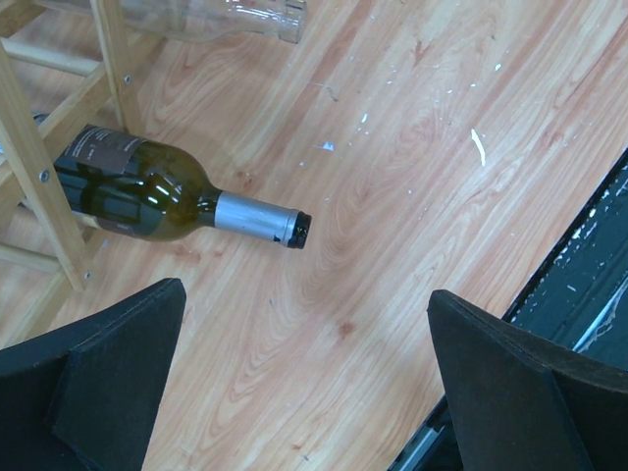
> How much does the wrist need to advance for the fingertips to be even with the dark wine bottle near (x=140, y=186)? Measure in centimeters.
Close to 12.9 centimeters.
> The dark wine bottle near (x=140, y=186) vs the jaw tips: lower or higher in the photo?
The dark wine bottle near (x=140, y=186) is higher in the photo.
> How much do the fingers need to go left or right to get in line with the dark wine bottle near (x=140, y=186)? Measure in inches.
That's 4.5 inches to the left.
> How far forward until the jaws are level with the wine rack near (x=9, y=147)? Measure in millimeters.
About 90 millimeters along the axis.
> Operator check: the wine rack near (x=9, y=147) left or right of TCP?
Left, that's it.
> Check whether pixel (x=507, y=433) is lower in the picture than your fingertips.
Yes.
